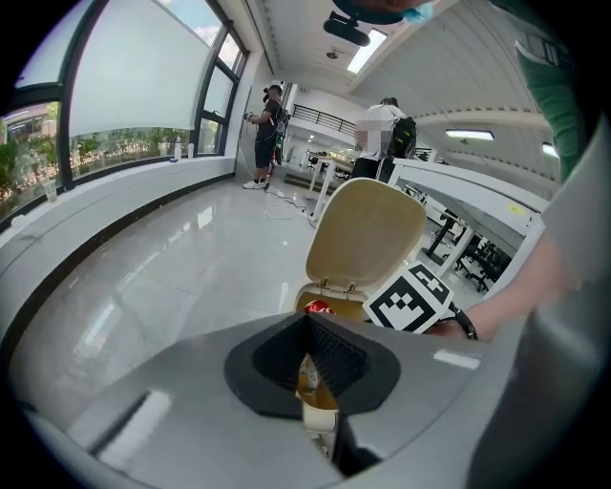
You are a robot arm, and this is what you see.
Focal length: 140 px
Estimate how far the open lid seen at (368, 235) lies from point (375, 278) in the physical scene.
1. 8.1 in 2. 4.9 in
2. 4.9 in
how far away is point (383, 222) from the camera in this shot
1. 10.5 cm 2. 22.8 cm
2. 22.8 cm
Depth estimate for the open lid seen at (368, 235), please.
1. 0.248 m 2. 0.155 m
1. 0.248 m
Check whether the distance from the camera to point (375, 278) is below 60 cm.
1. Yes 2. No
1. Yes
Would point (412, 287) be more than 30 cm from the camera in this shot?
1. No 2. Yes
1. No
